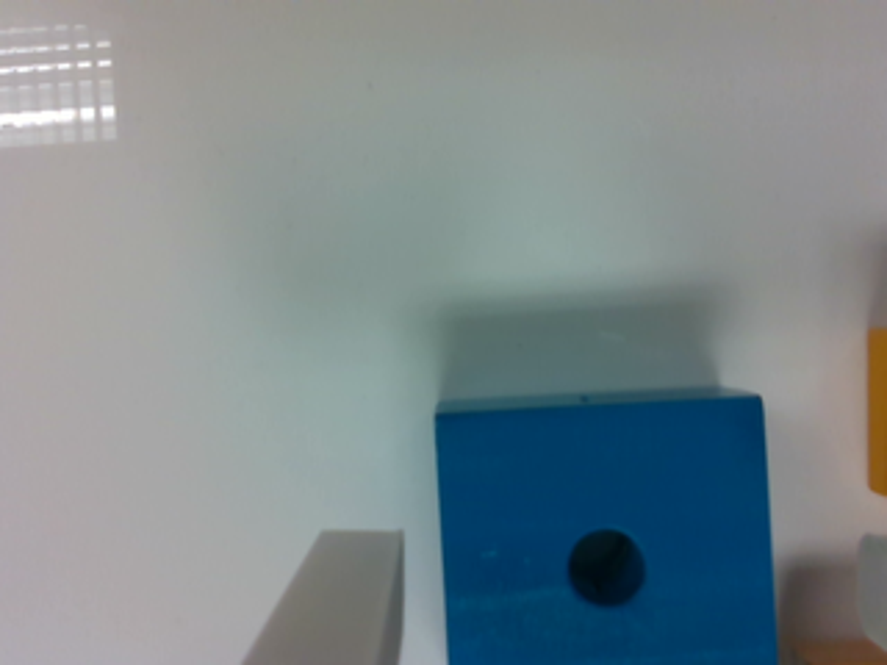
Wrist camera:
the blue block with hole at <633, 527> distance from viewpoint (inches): 7.1
